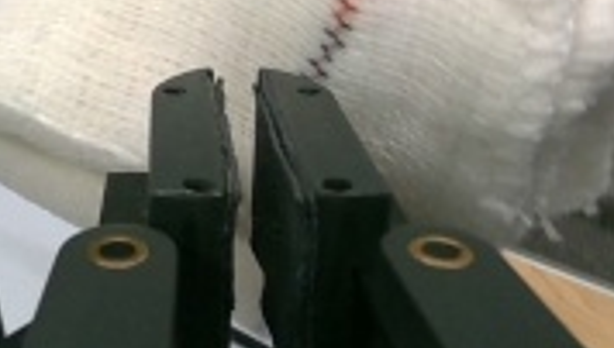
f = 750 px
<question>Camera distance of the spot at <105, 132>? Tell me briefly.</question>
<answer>Approximately 13.3 centimeters.</answer>
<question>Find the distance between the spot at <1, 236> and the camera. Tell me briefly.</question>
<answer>The spot at <1, 236> sits about 42.4 centimeters away.</answer>
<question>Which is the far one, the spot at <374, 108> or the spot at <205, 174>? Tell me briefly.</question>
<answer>Looks like the spot at <374, 108>.</answer>
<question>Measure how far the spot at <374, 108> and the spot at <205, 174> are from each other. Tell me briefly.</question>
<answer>They're about 5.6 centimeters apart.</answer>
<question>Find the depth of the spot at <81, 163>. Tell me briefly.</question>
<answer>Roughly 13.7 centimeters.</answer>
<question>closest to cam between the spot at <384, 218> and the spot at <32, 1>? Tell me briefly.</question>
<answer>The spot at <384, 218>, by the look of it.</answer>
